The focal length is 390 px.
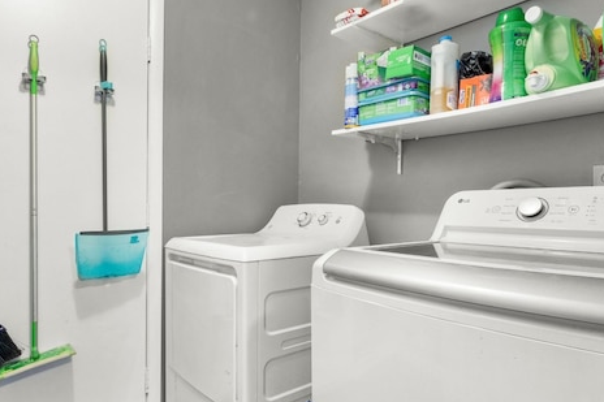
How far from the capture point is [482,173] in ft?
5.31

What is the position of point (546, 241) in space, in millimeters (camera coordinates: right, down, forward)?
(716, 120, 1146)

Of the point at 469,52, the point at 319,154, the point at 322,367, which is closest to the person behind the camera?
the point at 322,367

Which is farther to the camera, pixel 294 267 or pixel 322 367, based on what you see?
pixel 294 267

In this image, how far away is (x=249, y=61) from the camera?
7.34 ft

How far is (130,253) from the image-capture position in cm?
173

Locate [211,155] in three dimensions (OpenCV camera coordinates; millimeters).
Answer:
(-473, -235, 2074)

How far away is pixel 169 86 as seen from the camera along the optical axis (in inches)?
76.6

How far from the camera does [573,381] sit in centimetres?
63

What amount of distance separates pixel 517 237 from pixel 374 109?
768 millimetres

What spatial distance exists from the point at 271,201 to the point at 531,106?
143 cm

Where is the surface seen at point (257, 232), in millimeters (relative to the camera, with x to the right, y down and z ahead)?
(-256, 181, 2244)

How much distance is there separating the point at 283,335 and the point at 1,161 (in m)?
1.26

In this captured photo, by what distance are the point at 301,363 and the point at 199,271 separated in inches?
21.1

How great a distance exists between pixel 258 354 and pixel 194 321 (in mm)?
380

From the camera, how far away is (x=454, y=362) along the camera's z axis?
0.77m

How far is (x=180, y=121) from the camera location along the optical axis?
77.6 inches

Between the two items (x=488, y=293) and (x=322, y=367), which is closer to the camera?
(x=488, y=293)

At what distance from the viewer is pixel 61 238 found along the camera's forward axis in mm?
1646

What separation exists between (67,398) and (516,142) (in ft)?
6.91

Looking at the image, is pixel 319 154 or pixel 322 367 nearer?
pixel 322 367

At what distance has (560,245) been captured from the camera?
3.66ft

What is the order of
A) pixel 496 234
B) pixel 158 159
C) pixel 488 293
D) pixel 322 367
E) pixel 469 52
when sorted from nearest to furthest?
pixel 488 293, pixel 322 367, pixel 496 234, pixel 469 52, pixel 158 159
